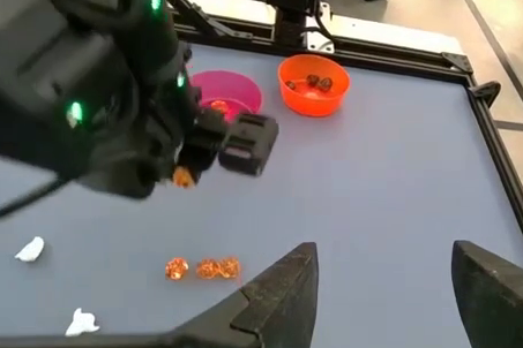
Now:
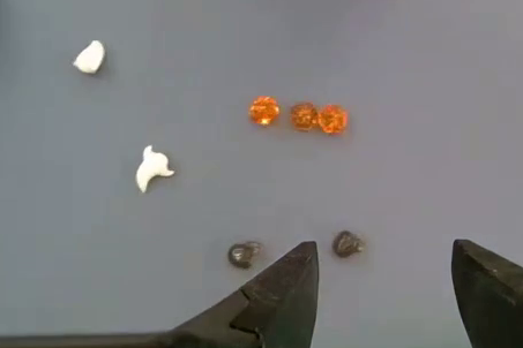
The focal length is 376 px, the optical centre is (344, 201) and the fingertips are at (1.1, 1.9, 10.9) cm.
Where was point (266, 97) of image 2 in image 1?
[177, 258]
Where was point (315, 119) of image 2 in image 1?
[216, 269]
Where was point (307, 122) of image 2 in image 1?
[210, 272]
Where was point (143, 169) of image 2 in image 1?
[72, 329]
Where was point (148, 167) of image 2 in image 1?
[76, 326]
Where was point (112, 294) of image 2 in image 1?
out of view
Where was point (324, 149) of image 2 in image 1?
[224, 289]
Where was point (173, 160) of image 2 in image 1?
[99, 317]
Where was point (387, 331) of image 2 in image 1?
out of view
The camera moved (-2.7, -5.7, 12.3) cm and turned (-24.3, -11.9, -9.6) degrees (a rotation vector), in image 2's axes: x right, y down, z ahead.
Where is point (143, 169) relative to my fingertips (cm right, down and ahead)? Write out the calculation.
Match in image 1: (72, 329)
Lens distortion: small
Without the rotation = (72, 329) rotated by (24.3, 11.9, 9.6) degrees = (180, 126)
Disparity in y = 126 - 169 = -43 px
Pixels from centre = 126 - 201 = -75 px
Depth = (focal length * move down - pixels from centre * move ahead) / disparity = (376 * (-5.7) - (-75) * 12.3) / (-43) = (-2143.2 - (-922.5)) / (-43) = -1220.7 / (-43) = 28.4 cm
Right of the camera = (x - centre x) * depth / focal length = (143 - 344) * 28.4 / 376 = -15.2 cm
Down from the camera = (y - centre y) * depth / focal length = (169 - 201) * 28.4 / 376 = -2.4 cm
Offset = (right, down, depth) - fingertips = (-15.2, -2.4, 28.4) - (1.1, 1.9, 10.9) = (-16.3, -4.3, 17.5) cm
Would closing now pinch that exact spot? no
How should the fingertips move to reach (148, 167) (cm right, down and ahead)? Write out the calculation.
Match in image 1: (76, 326)
Lens distortion: small
Without the rotation = (76, 326) rotated by (24.3, 11.9, 9.6) degrees = (183, 124)
Disparity in y = 124 - 167 = -43 px
Pixels from centre = 124 - 201 = -77 px
Depth = (focal length * move down - pixels from centre * move ahead) / disparity = (376 * (-5.7) - (-77) * 12.3) / (-43) = (-2143.2 - (-947.1)) / (-43) = -1196.1 / (-43) = 27.8 cm
Right of the camera ≈ -14.7 cm
Down from the camera ≈ -2.5 cm
Offset = (right, down, depth) - fingertips = (-14.7, -2.5, 27.8) - (1.1, 1.9, 10.9) = (-15.8, -4.4, 16.9) cm
Would closing now pinch that exact spot? no
